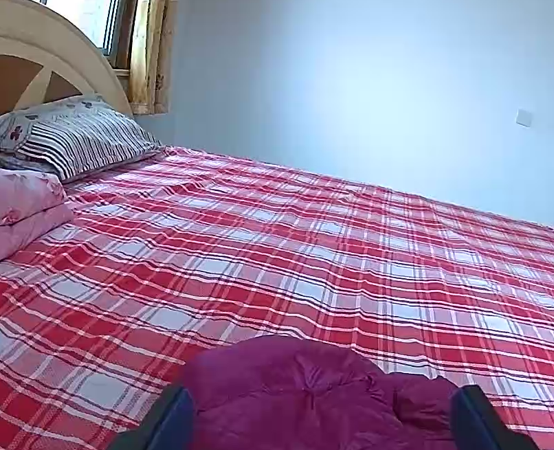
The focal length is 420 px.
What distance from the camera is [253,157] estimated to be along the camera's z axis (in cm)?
254.6

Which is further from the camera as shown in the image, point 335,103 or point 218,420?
point 335,103

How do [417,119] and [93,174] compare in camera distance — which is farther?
[417,119]

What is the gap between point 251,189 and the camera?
1242mm

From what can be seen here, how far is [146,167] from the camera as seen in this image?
1.38m

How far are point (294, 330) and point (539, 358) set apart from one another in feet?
1.30

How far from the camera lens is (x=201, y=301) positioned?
23.72 inches

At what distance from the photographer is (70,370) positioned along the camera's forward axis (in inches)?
16.07

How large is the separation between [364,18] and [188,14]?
106.0 cm

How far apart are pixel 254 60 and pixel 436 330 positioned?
215.8cm

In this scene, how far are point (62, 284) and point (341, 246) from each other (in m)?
0.57

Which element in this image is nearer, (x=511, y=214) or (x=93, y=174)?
(x=93, y=174)

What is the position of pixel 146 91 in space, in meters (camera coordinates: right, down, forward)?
(-0.622, -0.636, 1.868)

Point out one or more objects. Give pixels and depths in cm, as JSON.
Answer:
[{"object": "red plaid bed sheet", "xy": [384, 252], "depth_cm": 88.7}, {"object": "striped pillow", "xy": [75, 135], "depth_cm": 110.3}]

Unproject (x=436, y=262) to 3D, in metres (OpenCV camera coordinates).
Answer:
(0.353, 0.080, 0.887)

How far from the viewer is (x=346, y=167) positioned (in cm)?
246.1

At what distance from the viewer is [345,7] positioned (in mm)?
2216

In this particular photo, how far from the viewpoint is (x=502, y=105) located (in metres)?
2.19
